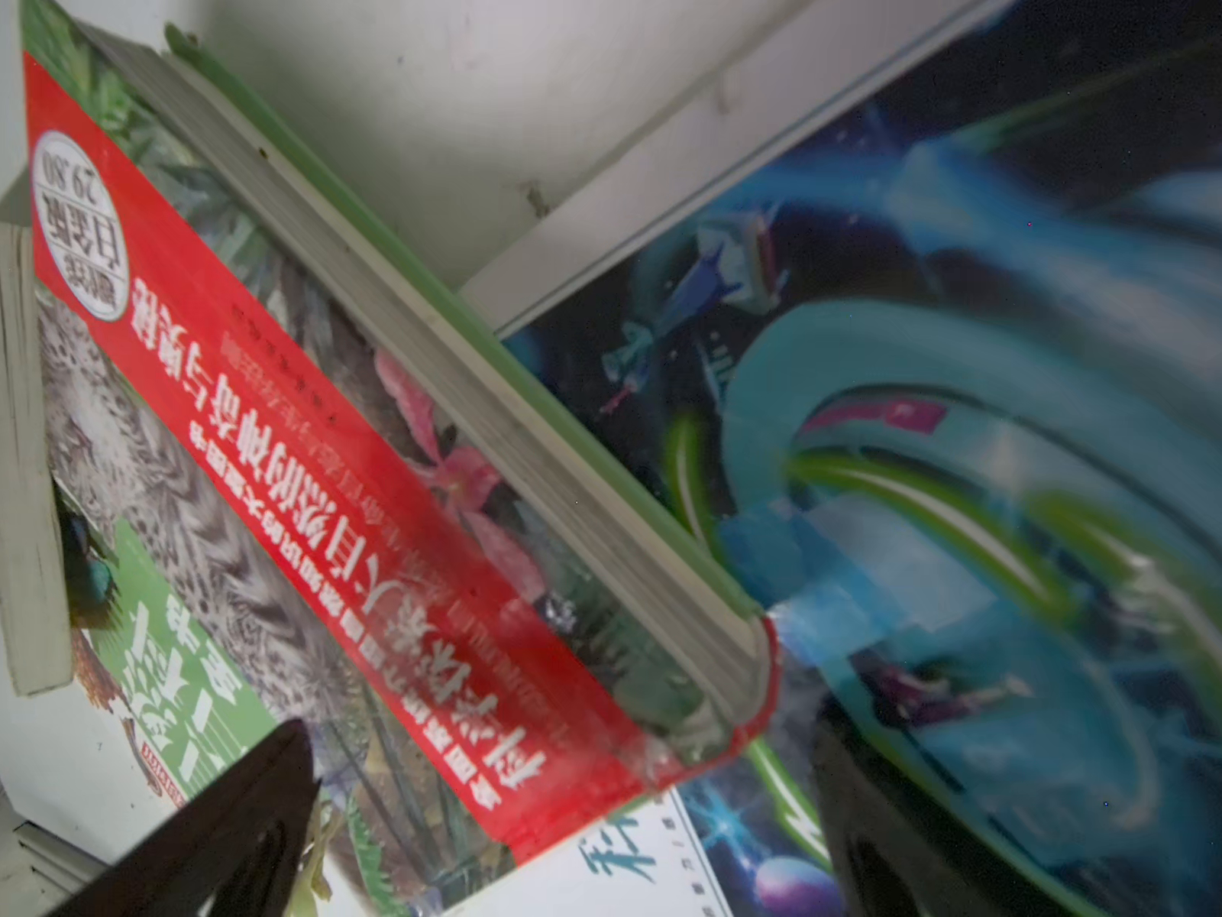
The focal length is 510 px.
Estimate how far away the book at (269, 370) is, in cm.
9.7
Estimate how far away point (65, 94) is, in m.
0.104
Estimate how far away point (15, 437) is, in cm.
16.1
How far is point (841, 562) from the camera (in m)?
0.093
